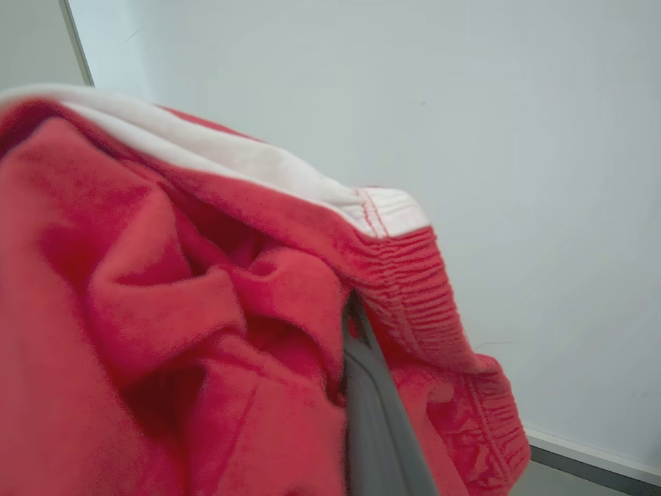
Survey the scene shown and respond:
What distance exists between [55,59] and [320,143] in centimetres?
42.4

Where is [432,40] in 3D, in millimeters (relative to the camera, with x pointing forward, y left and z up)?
(441, -130, 266)

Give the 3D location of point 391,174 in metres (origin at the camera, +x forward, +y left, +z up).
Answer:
(0.543, -0.095, 0.117)

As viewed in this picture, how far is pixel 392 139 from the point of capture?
0.521 meters

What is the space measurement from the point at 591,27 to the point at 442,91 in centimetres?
16.7

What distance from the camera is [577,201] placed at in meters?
0.405

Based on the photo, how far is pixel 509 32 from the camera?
0.390 meters

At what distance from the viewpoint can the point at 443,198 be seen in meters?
0.506

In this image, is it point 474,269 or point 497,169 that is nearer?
point 497,169

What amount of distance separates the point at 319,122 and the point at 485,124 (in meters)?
0.270

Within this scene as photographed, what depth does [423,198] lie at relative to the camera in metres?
0.524

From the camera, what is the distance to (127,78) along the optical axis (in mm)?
736

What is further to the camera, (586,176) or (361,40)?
(361,40)

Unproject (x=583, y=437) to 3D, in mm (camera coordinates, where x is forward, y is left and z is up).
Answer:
(501, -413, -309)

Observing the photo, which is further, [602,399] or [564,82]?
[602,399]

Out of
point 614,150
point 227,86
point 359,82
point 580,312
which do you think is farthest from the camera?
point 227,86

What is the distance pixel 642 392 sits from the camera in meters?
0.428

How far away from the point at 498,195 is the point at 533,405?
36.5cm

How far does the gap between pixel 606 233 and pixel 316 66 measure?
477mm

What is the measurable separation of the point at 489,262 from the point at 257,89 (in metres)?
0.510

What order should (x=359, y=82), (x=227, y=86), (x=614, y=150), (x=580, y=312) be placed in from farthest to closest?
(x=227, y=86) → (x=359, y=82) → (x=580, y=312) → (x=614, y=150)

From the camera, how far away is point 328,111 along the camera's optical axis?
0.569 m

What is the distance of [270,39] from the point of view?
58.5cm
